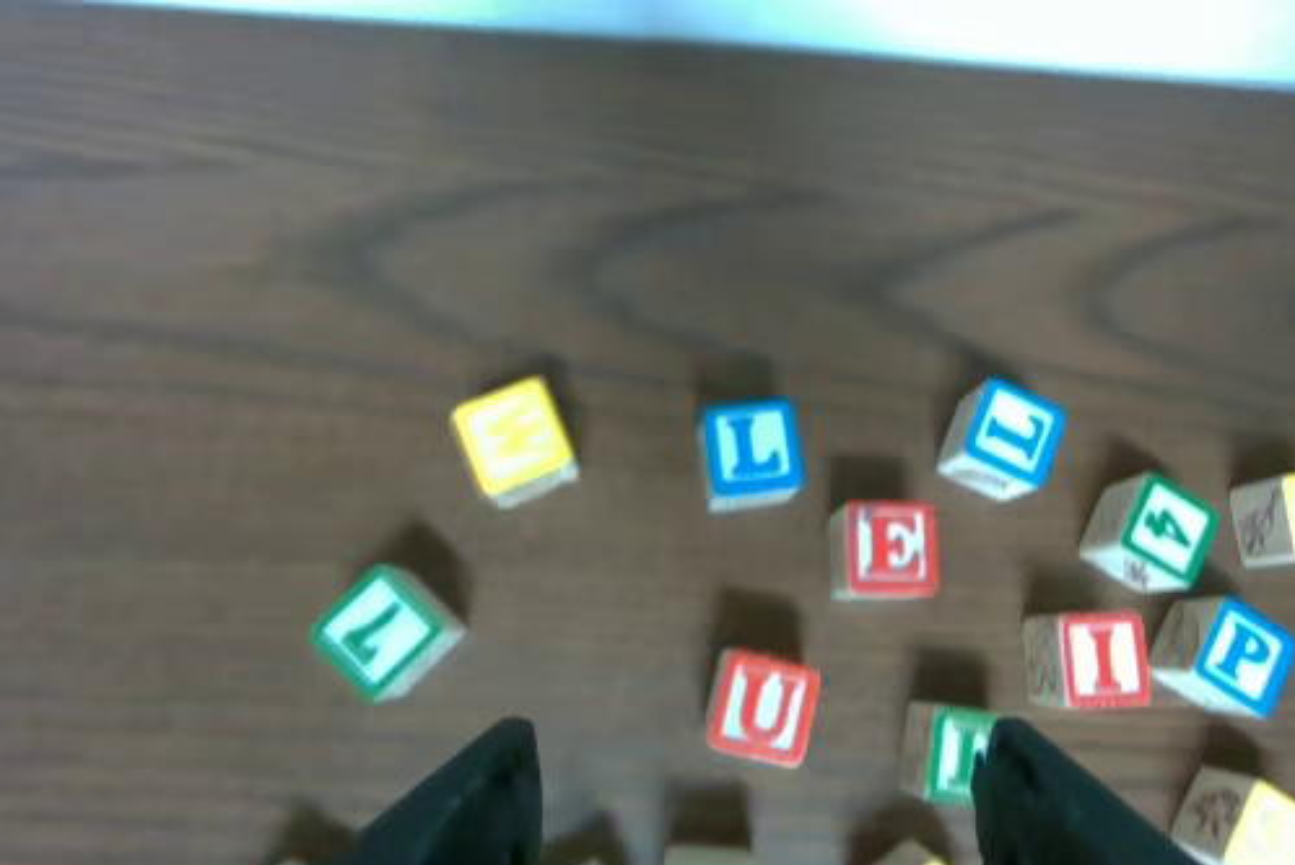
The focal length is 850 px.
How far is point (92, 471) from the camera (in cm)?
28.1
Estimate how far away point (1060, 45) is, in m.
0.349
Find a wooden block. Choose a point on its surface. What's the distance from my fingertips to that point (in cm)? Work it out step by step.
Where the fingertips would meet: at (745, 767), depth ≈ 9.5 cm
Wooden block: at (387, 635), depth ≈ 25.3 cm
Ahead = object depth − fingertip depth = 25.3 − 9.5 = 15.8 cm
Right of the fingertips ≈ -10.9 cm
Down from the fingertips ≈ 1.6 cm
Straight-line distance = √(ahead² + right² + down²) = √(15.8² + (-10.9)² + 1.6²) = 19.3 cm
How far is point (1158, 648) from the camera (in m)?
0.308
